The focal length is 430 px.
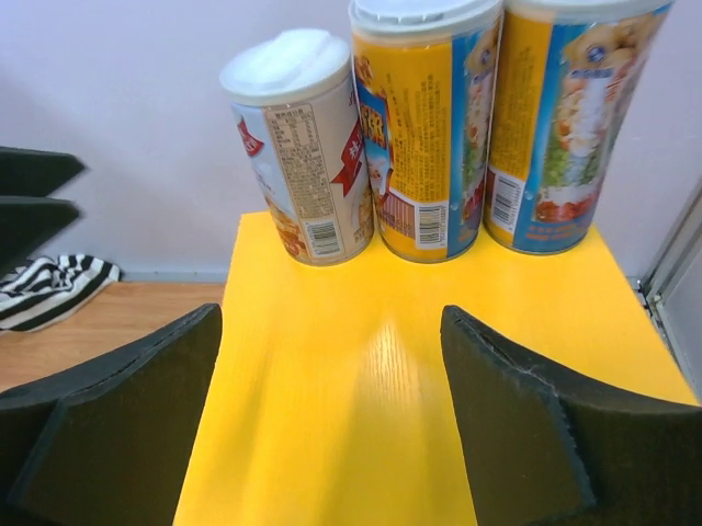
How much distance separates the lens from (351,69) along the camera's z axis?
20.6cm

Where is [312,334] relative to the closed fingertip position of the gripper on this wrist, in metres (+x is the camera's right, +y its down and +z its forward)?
(-0.014, 0.023, 0.095)

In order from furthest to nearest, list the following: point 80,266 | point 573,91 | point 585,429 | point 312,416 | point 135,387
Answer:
point 80,266
point 312,416
point 573,91
point 135,387
point 585,429

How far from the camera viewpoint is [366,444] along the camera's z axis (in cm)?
19.8

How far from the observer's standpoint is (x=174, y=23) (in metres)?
0.464

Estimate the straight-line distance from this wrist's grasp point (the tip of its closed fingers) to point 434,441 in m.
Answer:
0.090

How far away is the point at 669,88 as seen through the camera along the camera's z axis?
442mm

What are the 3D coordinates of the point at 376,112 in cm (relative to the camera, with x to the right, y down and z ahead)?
(1.4, -7.3, 21.1)

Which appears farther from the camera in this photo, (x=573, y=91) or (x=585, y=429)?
(x=573, y=91)

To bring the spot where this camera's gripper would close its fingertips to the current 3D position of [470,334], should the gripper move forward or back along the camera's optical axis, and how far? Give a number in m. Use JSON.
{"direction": "back", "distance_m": 0.032}

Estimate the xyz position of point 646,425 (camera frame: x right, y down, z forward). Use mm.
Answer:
(34, 19, 48)

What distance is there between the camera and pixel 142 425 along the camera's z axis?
0.094 metres

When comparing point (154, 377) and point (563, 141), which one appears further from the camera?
point (563, 141)

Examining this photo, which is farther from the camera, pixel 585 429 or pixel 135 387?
pixel 135 387

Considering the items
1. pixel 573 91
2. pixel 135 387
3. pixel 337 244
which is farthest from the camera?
pixel 337 244

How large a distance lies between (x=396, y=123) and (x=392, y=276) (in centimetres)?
9.6

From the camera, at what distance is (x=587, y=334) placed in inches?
8.55

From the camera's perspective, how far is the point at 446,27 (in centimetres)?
16.4

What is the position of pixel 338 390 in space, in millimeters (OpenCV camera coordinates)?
(-5, 67, 218)

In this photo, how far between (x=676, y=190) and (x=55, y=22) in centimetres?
77.0

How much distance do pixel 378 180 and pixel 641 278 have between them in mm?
599

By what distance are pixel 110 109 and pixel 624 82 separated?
1.931 ft

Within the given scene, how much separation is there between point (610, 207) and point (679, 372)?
435 mm

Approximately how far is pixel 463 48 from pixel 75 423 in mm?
176

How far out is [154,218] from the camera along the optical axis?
0.711 meters

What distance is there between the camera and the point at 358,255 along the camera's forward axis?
27.9 centimetres

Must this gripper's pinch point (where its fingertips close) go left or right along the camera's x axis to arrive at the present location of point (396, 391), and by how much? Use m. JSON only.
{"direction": "right", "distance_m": 0.031}
